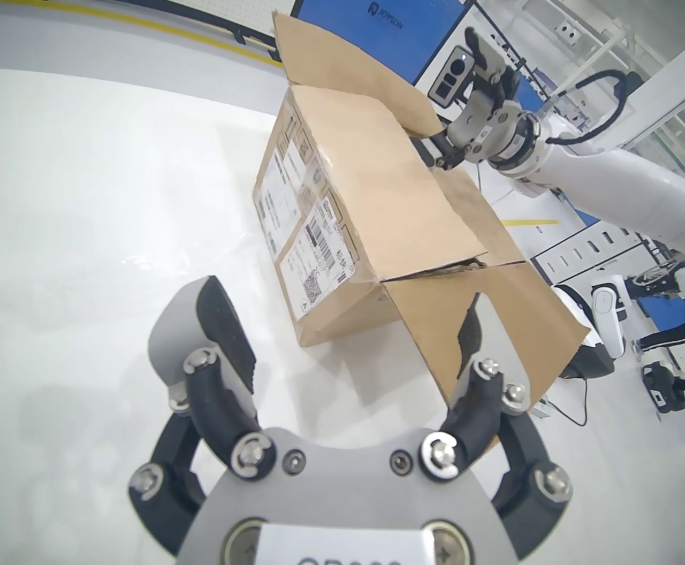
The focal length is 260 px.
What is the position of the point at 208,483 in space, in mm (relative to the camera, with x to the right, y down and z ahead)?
(-118, 170, 205)

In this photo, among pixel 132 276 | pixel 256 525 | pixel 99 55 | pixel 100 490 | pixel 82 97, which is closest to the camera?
pixel 256 525

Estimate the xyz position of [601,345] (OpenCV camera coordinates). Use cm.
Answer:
(170.9, 43.0, 162.6)

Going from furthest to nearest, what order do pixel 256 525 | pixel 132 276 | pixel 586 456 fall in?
pixel 586 456 > pixel 132 276 > pixel 256 525

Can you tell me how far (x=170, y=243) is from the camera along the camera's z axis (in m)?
0.281

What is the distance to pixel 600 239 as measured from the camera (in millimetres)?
2265

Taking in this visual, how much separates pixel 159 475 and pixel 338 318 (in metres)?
0.178

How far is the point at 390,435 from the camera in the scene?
0.303 meters

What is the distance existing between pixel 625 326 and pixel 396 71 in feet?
9.548

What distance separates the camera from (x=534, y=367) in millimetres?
218

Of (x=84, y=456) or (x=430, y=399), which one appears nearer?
(x=84, y=456)

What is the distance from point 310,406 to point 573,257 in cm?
317.1

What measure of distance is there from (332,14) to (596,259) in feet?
10.187

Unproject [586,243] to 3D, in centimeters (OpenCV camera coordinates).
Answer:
(229.7, -37.3, 235.8)

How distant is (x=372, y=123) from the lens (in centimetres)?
28.1

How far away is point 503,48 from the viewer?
251.1 centimetres

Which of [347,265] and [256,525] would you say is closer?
[256,525]

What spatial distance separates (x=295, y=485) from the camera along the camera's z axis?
5.5 centimetres

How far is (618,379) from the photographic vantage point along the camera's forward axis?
7.950ft

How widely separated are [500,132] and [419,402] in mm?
346

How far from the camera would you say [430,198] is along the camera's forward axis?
259 millimetres

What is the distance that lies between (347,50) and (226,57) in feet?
6.282

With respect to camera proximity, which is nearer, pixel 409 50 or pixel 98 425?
pixel 98 425
